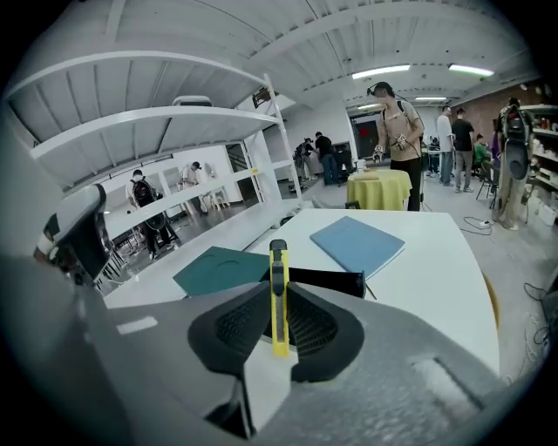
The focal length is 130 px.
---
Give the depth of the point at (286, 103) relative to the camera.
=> ~297.0 cm
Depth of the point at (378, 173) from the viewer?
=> ~106.5 cm
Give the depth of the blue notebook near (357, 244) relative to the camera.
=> ~29.6 cm
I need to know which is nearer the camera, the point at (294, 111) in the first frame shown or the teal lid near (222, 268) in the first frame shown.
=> the teal lid near (222, 268) in the first frame shown
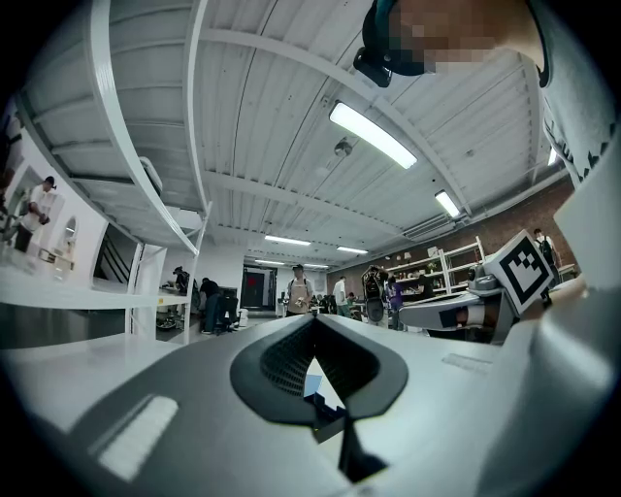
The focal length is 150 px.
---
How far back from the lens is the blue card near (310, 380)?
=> ~42.2 cm
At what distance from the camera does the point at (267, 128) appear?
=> ~143.1 cm
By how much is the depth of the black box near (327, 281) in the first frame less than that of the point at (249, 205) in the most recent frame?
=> 261.3 cm
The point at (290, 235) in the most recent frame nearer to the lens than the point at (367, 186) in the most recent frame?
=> no
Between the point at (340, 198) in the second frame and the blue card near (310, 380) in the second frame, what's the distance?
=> ~275.7 cm
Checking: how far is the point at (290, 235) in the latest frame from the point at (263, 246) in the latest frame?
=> ~116.7 cm
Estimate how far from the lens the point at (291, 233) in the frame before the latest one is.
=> ~46.5 cm
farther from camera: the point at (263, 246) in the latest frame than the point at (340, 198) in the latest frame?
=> yes
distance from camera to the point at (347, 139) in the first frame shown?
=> ~363.2 cm
